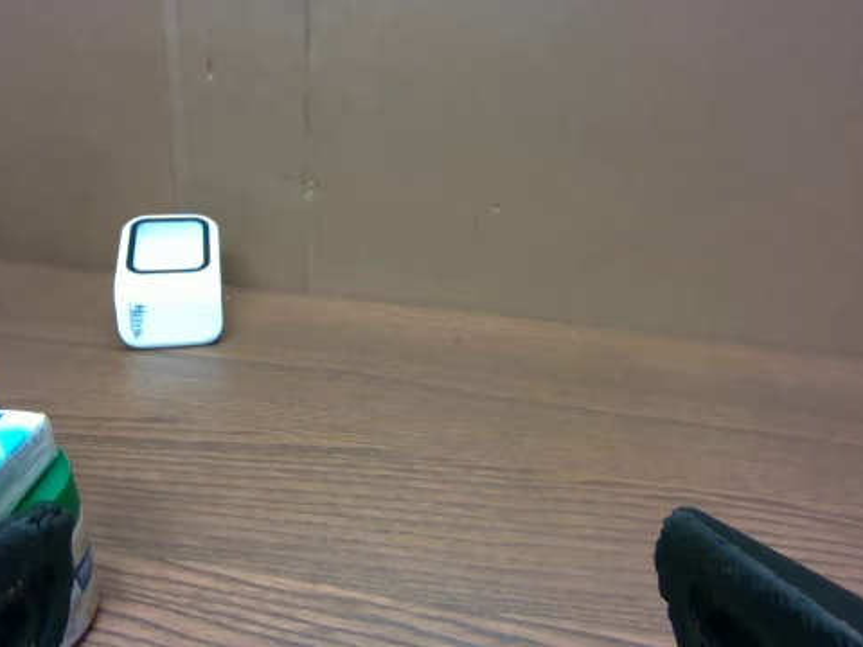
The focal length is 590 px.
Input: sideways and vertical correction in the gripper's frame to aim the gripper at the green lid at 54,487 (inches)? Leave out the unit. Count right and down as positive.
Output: (-5.4, 3.7)
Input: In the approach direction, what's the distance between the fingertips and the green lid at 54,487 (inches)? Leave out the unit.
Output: 4.7
